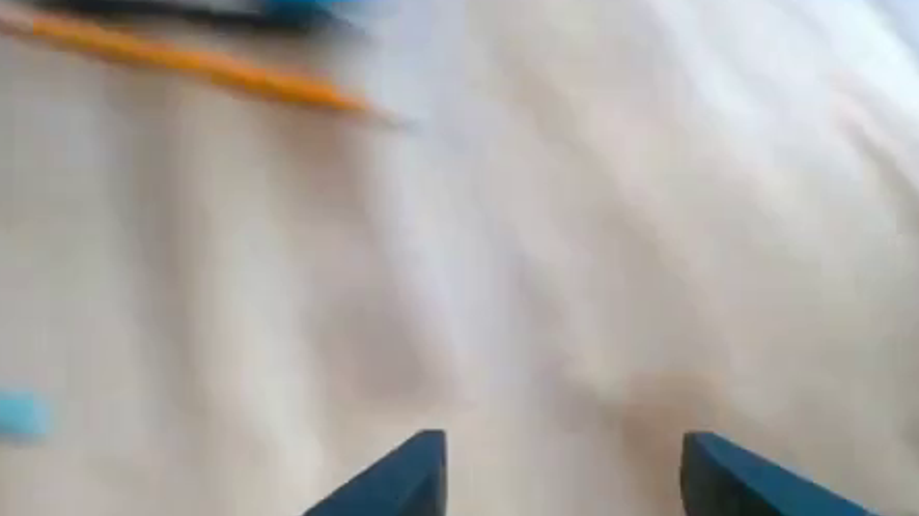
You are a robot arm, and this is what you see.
Is the small teal pushpin at (3, 415) found on the right side of the jaws from the camera's view? Format: JSON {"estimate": false}
Along the approach vector, what's the offset from the TCP to the small teal pushpin at (3, 415)? I need it in centimeters. A rough figure will do. Format: JSON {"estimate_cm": 10}
